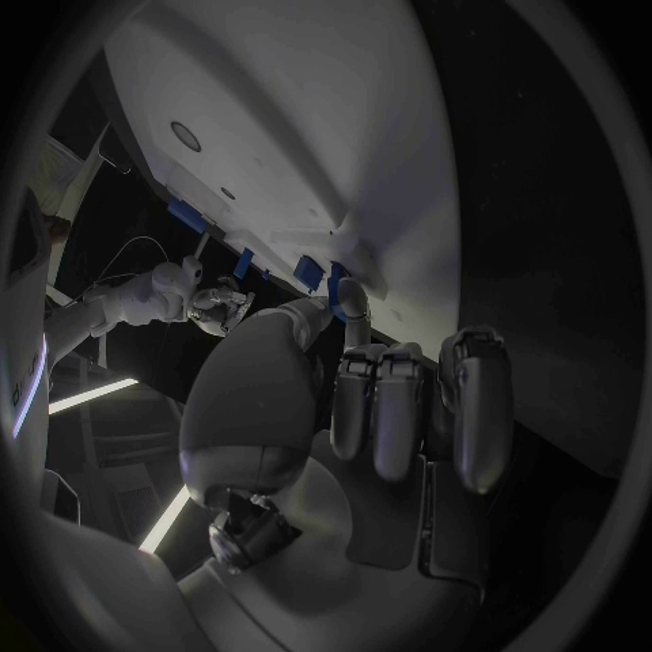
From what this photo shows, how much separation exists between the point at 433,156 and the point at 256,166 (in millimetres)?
71

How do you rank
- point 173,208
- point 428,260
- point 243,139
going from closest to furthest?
point 243,139
point 428,260
point 173,208

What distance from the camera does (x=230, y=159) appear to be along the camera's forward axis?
7.0cm

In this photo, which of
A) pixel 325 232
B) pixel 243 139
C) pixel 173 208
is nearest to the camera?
pixel 243 139

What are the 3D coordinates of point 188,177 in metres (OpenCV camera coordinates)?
(-0.136, -0.116, 0.126)

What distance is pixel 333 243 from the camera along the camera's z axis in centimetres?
10.4

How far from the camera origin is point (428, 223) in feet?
0.200

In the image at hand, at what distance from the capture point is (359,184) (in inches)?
2.54

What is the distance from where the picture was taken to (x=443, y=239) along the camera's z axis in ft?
0.205

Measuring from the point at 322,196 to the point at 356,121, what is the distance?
0.031 meters

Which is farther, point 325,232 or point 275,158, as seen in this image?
point 325,232

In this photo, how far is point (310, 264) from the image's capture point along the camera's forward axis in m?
0.144

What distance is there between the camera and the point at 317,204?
0.236 feet

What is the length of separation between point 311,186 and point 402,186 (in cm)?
3.5

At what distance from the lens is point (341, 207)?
78mm

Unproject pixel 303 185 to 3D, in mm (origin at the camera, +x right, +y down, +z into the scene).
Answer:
(-10, -45, 65)

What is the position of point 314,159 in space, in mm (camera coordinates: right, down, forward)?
(-6, -54, 63)

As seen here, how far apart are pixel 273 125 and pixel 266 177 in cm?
2.5

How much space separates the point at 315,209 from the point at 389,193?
32mm

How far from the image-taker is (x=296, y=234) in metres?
0.131

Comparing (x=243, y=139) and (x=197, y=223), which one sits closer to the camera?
(x=243, y=139)

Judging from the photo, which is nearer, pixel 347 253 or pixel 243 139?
pixel 243 139

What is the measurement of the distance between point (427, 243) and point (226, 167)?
0.355ft
